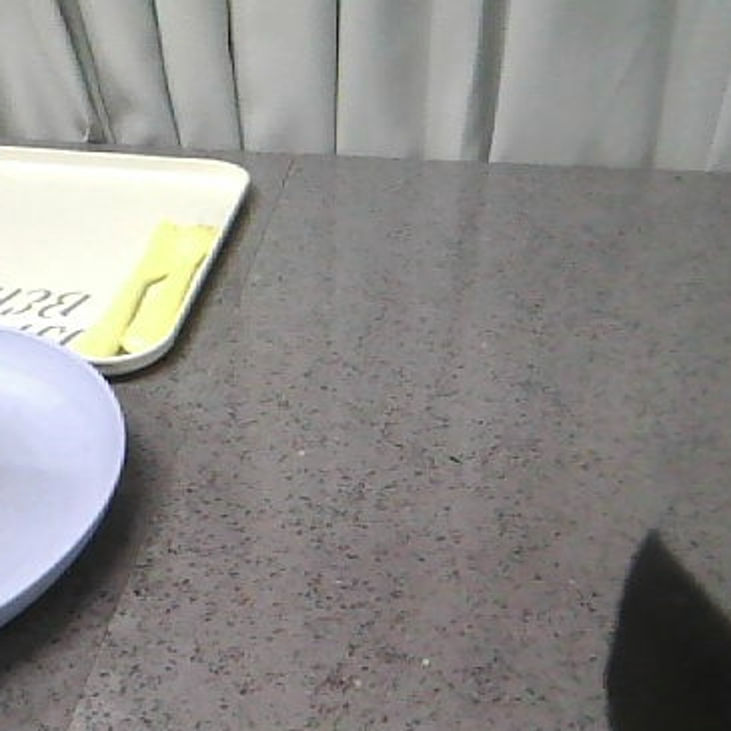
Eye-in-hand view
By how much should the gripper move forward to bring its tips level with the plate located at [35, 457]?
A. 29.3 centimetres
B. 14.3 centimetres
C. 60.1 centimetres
A.
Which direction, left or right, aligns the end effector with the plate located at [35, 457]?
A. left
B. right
A.
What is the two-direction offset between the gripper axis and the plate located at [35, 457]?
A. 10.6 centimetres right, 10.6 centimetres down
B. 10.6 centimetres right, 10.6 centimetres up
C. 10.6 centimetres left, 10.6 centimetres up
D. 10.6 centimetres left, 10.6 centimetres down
D.
